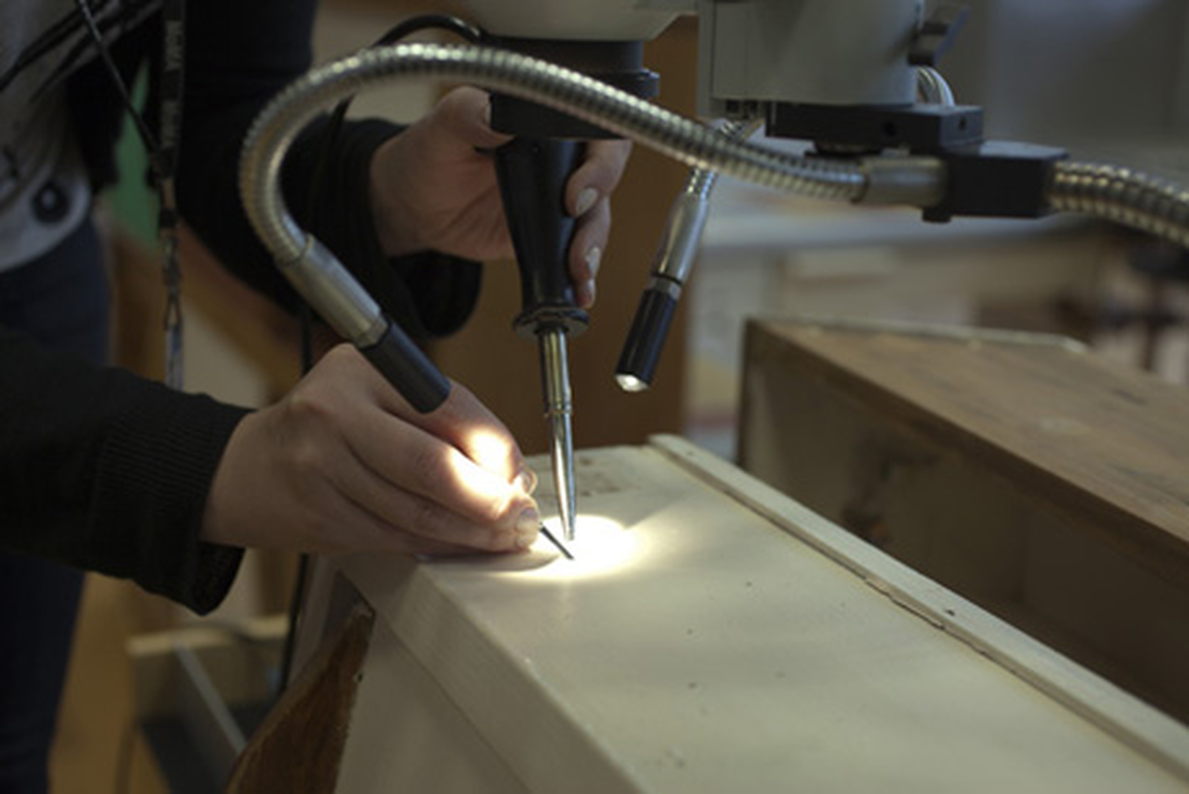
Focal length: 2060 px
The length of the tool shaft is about 8 cm.
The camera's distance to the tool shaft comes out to 84 cm.
